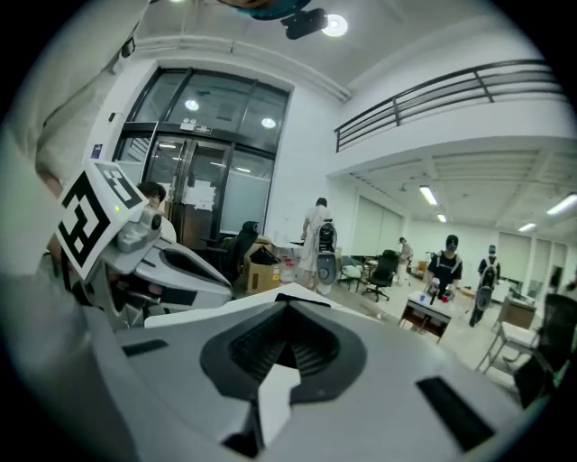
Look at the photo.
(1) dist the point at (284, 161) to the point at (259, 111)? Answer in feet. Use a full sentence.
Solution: Between the point at (284, 161) and the point at (259, 111), the distance is 4.6 feet.
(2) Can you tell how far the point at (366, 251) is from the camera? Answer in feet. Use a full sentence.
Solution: The range from the camera to the point at (366, 251) is 13.3 feet.
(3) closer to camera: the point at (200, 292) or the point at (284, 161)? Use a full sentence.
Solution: Comparing how far the point at (200, 292) and the point at (284, 161) are from the camera, the nearer is the point at (200, 292).
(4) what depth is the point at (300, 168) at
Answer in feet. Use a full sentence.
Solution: The point at (300, 168) appears at a camera distance of 8.7 feet.
